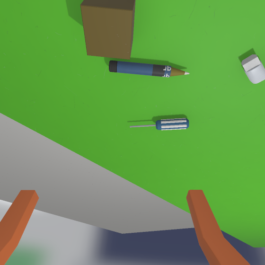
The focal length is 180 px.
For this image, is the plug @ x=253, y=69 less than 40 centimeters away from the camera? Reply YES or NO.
YES.

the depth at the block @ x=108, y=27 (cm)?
I'd say 17.8 centimeters.

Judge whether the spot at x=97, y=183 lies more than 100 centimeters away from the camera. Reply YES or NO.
YES.

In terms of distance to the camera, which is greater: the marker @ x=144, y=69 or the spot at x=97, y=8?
The marker @ x=144, y=69, it's more distant.

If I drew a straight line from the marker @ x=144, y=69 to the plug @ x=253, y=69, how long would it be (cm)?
Somewhere around 14.4 centimeters.

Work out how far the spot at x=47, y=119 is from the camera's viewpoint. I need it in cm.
Roughly 37.1 centimeters.

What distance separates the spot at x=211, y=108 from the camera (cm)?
The depth is 31.5 centimeters.

